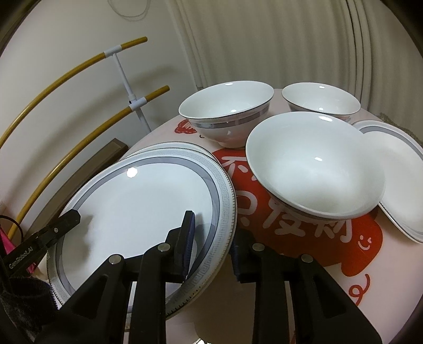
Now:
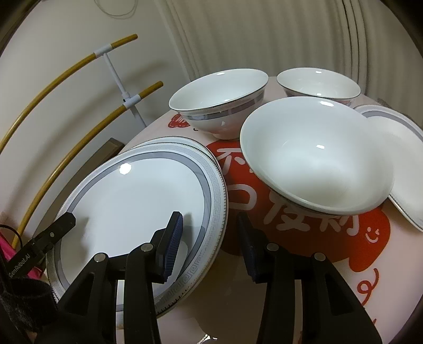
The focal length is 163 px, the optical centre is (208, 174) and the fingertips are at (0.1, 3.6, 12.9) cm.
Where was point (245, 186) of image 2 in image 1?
[247, 192]
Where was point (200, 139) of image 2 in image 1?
[206, 146]
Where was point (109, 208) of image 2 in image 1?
[114, 208]
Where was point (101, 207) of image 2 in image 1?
[107, 207]
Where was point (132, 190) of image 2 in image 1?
[138, 193]
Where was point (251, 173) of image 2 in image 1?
[253, 181]
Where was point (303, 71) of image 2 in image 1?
[307, 85]
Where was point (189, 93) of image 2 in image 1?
[198, 101]
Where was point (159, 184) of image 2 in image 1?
[165, 188]
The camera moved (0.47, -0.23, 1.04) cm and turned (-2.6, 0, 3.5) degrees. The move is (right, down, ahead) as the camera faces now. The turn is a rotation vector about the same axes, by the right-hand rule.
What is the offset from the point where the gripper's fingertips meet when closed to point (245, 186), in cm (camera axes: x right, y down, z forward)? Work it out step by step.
Same point in image 1: (247, 192)
Lens distortion: small
With the camera's turn undone = (247, 192) rotated by (2.6, 0, -3.5) degrees = (248, 182)
Disparity in y = 182 - 186 = -4 px, too small to triangulate
Depth ≈ 15.1 cm
Right of the camera = (x - centre x) · depth / focal length = (245 - 208) · 15.1 / 163 = 3.4 cm
Down from the camera = (y - centre y) · depth / focal length = (186 - 174) · 15.1 / 163 = 1.1 cm
From the fingertips = (right, down, depth) - fingertips = (3.4, 1.1, 15.1) - (0.1, 3.6, 12.9) = (3.3, -2.5, 2.2) cm
If I closed now, would that point be between the fingertips? no
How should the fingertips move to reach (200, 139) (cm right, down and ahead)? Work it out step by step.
Same point in image 1: (206, 146)
Lens distortion: small
With the camera's turn undone = (206, 146) rotated by (2.6, 0, -3.5) degrees = (204, 139)
Disparity in x = 204 - 200 = 4 px, too small to triangulate
Depth ≈ 22.4 cm
Right of the camera = (x - centre x) · depth / focal length = (200 - 208) · 22.4 / 163 = -1.1 cm
Down from the camera = (y - centre y) · depth / focal length = (139 - 174) · 22.4 / 163 = -4.8 cm
From the fingertips = (right, down, depth) - fingertips = (-1.1, -4.8, 22.4) - (0.1, 3.6, 12.9) = (-1.2, -8.4, 9.5) cm
If I closed now, would that point be between the fingertips? no
